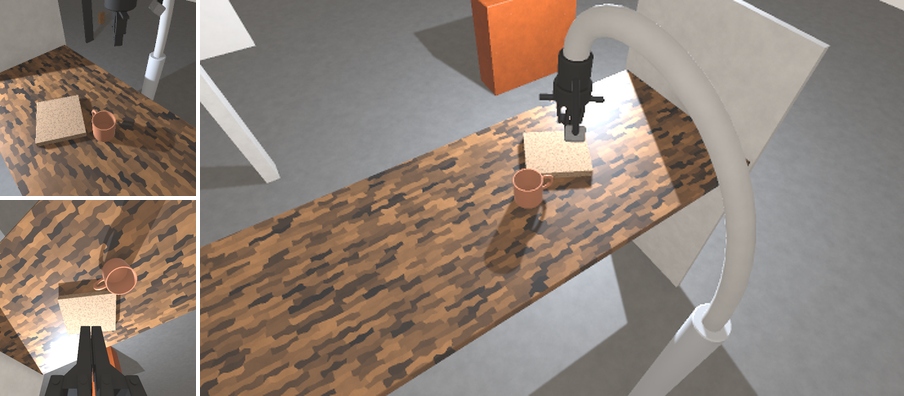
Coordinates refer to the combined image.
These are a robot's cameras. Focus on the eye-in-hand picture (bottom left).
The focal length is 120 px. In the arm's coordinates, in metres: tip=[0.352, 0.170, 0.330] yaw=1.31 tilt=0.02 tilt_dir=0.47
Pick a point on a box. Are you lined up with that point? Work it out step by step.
Box: pixel (88, 310)
Where the gripper would land: (84, 253)
Offset right in the image ~ 0.015 m
Offset up in the image ~ -0.195 m
Image right, in the arm's axes = (cos(yaw), sin(yaw)) = (cos(1.31), sin(1.31)) = (0.258, 0.966)
Image up, in the arm's axes = (-sin(yaw), cos(yaw)) = (-0.966, 0.258)
Move = offset right * image right + offset up * image up = 0.015 * (0.258, 0.966) + (-0.195) * (-0.966, 0.258) = (0.192, -0.036) m
New position = tip + move = (0.352, 0.170) + (0.192, -0.036) = (0.544, 0.134) m
Length of the move = sqrt(0.192**2 + (-0.036)**2) = 0.195 m
Lined up (within 0.02 m)? 0.195 >= 0.02, so no
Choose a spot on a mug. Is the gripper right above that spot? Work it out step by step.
Mug: pixel (118, 277)
Where the gripper would land: (84, 253)
Offset right in the image ~ 0.108 m
Offset up in the image ~ -0.076 m
Image right, in the arm's axes = (cos(yaw), sin(yaw)) = (cos(1.31), sin(1.31)) = (0.258, 0.966)
Image up, in the arm's axes = (-sin(yaw), cos(yaw)) = (-0.966, 0.258)
Move = offset right * image right + offset up * image up = 0.108 * (0.258, 0.966) + (-0.076) * (-0.966, 0.258) = (0.101, 0.085) m
New position = tip + move = (0.352, 0.170) + (0.101, 0.085) = (0.453, 0.255) m
Length of the move = sqrt(0.101**2 + 0.085**2) = 0.132 m
Lined up (within 0.02 m)? 0.132 >= 0.02, so no
